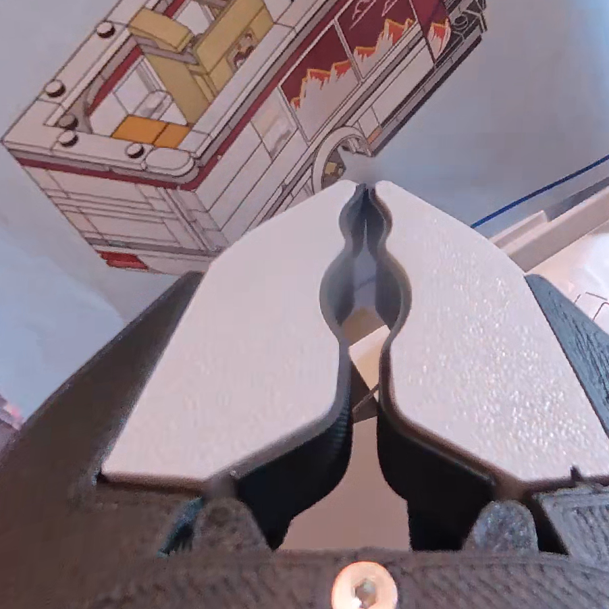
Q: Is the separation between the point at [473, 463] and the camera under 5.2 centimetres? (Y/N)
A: N
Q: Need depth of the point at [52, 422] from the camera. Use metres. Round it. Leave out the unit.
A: 0.08
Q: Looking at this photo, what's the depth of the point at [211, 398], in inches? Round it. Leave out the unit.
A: 3
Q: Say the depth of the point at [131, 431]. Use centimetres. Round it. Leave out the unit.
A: 8
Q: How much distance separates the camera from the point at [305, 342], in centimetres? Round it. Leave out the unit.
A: 8
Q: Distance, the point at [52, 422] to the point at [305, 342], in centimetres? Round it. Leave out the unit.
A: 3
